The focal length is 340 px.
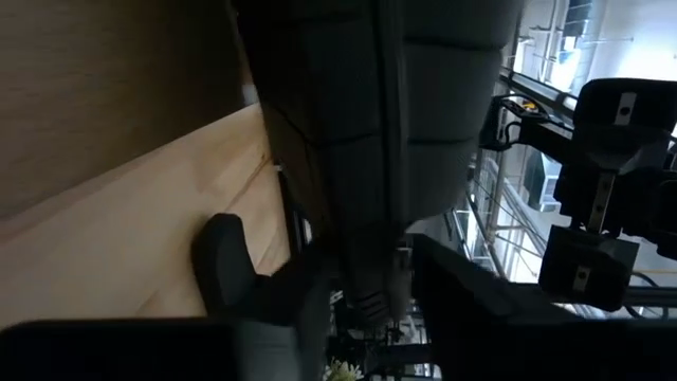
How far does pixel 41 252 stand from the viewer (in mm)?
207

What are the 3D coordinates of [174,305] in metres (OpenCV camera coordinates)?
(-0.166, 0.110, 0.338)

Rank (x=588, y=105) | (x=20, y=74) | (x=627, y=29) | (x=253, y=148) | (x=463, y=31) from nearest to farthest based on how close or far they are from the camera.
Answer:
(x=463, y=31)
(x=20, y=74)
(x=588, y=105)
(x=253, y=148)
(x=627, y=29)

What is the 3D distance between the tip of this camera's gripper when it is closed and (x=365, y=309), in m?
0.022

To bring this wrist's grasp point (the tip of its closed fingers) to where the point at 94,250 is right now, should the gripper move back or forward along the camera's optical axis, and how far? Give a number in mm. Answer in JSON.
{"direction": "forward", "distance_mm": 135}

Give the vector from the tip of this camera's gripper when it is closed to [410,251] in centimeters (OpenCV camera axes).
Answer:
(1.1, -0.2, -0.7)

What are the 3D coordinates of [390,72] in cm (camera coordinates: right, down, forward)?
(1.2, -3.0, 8.4)

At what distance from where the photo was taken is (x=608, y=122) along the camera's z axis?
28.2 centimetres

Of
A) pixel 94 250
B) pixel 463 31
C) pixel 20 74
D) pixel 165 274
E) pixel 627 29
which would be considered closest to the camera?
pixel 463 31

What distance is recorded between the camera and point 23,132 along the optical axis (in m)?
0.197

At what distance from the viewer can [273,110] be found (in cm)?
11.2

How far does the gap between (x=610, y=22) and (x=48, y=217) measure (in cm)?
433.0

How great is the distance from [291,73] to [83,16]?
237 millimetres

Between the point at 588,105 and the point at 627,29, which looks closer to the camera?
the point at 588,105

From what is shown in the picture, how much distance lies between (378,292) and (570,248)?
0.257 m

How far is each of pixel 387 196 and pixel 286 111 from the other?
39 millimetres

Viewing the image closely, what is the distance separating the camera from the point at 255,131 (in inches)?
21.93

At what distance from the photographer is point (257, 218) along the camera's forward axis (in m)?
0.572

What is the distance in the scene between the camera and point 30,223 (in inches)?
7.89

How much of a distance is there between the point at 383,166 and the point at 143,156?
0.272m

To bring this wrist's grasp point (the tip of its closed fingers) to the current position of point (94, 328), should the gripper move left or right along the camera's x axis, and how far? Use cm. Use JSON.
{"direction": "left", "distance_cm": 3.5}

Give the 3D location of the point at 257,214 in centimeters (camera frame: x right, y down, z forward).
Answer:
(-13.9, 3.4, 57.2)

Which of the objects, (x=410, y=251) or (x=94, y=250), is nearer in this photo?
(x=410, y=251)

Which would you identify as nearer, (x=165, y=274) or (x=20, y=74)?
(x=20, y=74)

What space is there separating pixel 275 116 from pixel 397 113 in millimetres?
43

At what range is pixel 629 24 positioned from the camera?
305.0 centimetres

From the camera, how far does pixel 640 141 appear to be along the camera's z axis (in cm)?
26.0
